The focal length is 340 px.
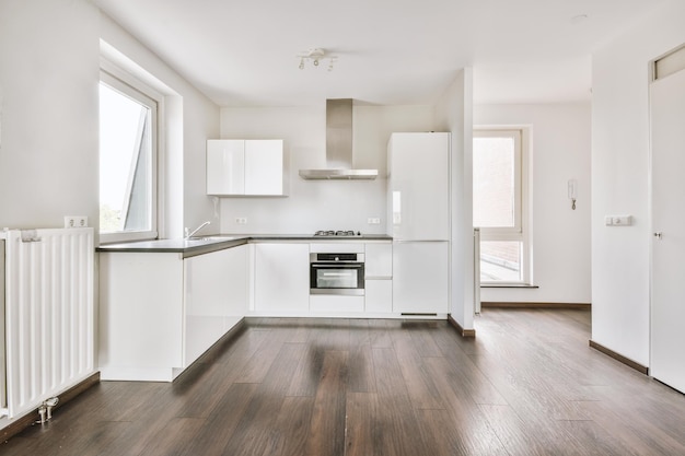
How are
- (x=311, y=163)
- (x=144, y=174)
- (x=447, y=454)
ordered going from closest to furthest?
(x=447, y=454), (x=144, y=174), (x=311, y=163)

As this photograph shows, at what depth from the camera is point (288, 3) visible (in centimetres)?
230

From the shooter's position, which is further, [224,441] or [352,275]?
[352,275]

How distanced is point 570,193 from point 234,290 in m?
4.18

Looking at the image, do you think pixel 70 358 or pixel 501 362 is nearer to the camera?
pixel 70 358

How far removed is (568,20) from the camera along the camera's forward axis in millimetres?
2484

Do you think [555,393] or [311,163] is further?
[311,163]

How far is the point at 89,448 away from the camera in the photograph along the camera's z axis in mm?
1596

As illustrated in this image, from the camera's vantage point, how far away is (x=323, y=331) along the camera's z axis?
11.1ft

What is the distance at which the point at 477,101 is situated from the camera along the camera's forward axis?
4230 mm

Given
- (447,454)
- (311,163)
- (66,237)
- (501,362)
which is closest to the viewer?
(447,454)

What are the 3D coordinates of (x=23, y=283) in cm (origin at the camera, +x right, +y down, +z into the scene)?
(-158, 28, 168)

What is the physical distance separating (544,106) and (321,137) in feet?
9.40

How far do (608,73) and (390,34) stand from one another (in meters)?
1.82

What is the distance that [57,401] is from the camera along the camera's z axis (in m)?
1.89

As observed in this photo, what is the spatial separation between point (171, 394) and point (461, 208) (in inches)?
113

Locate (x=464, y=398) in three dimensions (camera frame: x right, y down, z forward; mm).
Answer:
(739, 1034, 2049)

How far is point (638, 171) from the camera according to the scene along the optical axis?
248 cm

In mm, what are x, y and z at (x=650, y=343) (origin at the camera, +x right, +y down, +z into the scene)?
(2155, 812, 2367)

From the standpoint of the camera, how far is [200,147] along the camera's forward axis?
12.8 feet

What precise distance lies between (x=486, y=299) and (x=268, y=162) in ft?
10.7

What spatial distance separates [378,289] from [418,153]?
1.55m

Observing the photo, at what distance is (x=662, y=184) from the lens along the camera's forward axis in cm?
226
